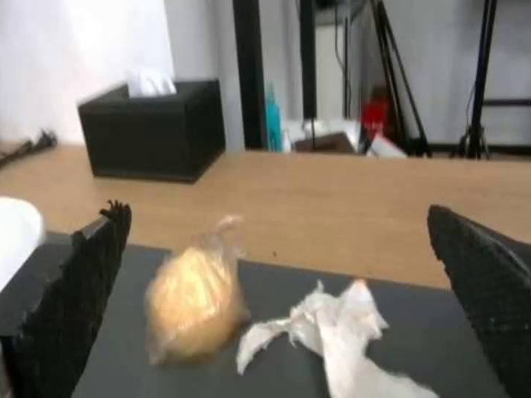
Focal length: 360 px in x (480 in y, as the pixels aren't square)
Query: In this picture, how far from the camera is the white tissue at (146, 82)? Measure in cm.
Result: 57.3 centimetres
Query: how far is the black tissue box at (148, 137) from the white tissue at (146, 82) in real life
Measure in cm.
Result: 8.4 centimetres
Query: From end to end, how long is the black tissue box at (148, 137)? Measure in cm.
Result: 22.2 centimetres
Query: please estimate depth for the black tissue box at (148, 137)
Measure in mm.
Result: 535 millimetres
